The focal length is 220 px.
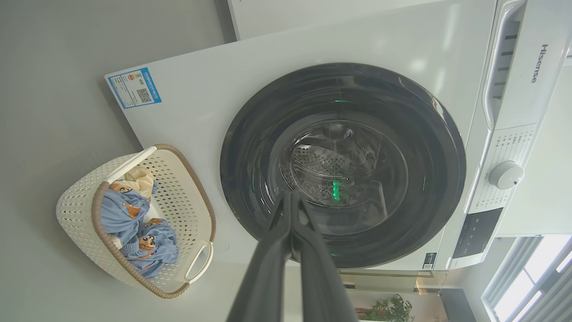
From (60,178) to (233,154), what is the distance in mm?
318

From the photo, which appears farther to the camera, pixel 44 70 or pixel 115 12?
pixel 115 12

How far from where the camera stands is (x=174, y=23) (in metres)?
0.61

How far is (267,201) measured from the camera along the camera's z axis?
20.89 inches

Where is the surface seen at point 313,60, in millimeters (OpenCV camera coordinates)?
(45, -184, 361)

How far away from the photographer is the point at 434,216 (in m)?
0.44

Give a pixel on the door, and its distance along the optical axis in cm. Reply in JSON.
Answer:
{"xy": [343, 165], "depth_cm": 50.6}

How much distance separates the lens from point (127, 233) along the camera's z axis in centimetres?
43.1

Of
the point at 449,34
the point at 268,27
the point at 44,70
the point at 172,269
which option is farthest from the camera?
the point at 268,27

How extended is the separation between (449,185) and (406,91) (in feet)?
0.64

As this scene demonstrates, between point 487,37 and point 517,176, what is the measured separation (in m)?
0.26

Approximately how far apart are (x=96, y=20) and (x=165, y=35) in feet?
0.62

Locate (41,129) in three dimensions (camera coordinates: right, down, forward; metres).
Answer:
(-0.430, -0.077, 0.368)

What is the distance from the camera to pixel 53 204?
374mm

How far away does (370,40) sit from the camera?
1.098 feet

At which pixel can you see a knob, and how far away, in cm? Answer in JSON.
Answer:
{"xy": [505, 174], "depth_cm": 38.8}

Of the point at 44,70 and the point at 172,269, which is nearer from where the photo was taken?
the point at 44,70

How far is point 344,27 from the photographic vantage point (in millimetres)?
333

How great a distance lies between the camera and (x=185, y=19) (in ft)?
2.03
